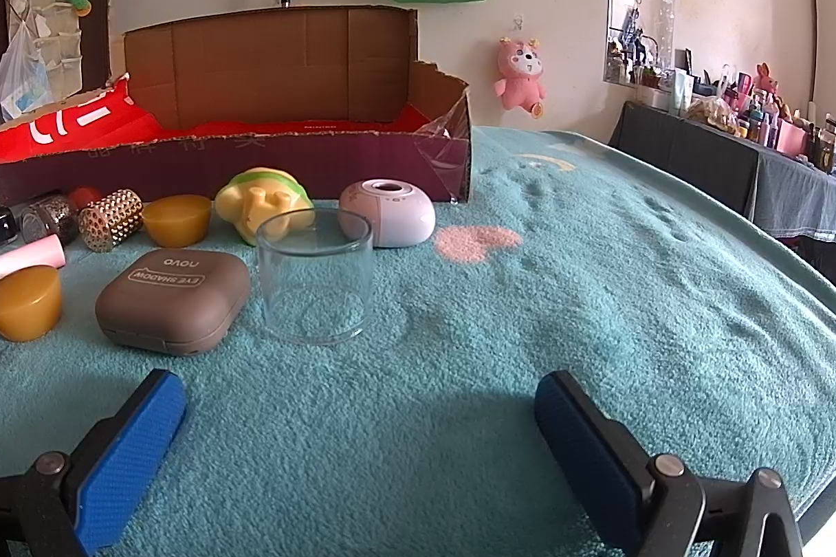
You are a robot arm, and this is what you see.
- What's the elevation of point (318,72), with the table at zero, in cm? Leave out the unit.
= 6.7
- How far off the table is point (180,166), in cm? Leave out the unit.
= 2.6
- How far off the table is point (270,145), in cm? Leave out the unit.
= 3.7
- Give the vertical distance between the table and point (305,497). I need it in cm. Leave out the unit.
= 0.0
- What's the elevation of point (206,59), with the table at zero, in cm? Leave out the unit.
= 9.1
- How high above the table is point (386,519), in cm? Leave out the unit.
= 0.0
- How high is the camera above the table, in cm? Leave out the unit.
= 8.5
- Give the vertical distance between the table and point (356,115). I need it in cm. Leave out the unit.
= 1.6
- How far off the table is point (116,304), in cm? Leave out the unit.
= 1.5
